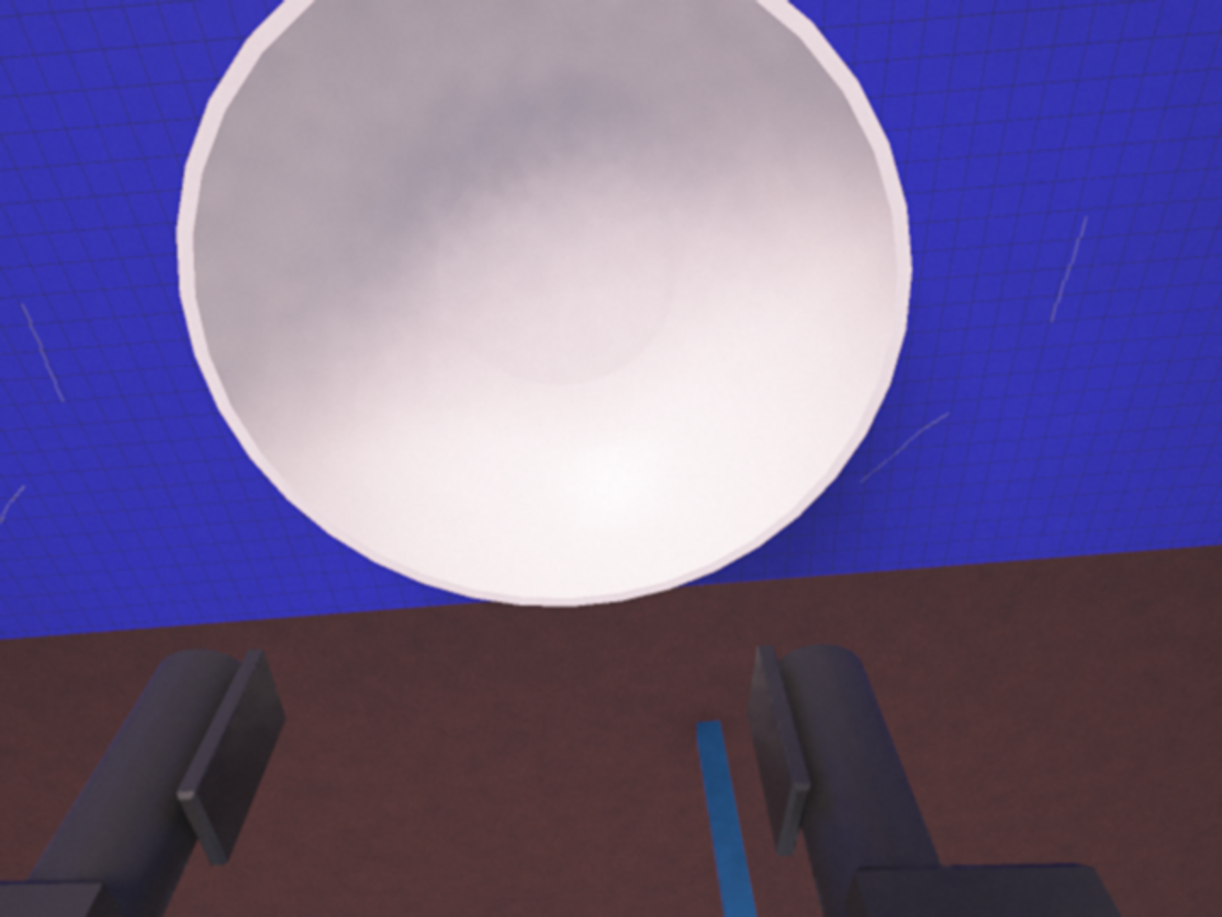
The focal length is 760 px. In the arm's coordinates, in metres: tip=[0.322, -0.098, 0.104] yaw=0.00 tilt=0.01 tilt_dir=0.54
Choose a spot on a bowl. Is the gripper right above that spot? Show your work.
Bowl: pixel (545, 281)
Where the gripper would land: (549, 311)
Gap right in the image ≈ -0.001 m
Gap up in the image ≈ 0.009 m
Image right, in the arm's axes = (cos(yaw), sin(yaw)) = (cos(0.00), sin(0.00)) = (1.000, 0.000)
Image up, in the arm's axes = (-sin(yaw), cos(yaw)) = (0.000, 1.000)
Move = gap right · image right + gap up · image up = -0.001 · (1.000, 0.000) + 0.009 · (0.000, 1.000) = (-0.001, 0.009) m
Goal = tip + move = (0.322, -0.098) + (-0.001, 0.009) = (0.321, -0.089) m
Distance to move = √((-0.001)² + 0.009²) = 0.009 m
Lined up (within 0.02 m)? 0.009 < 0.02, so yes
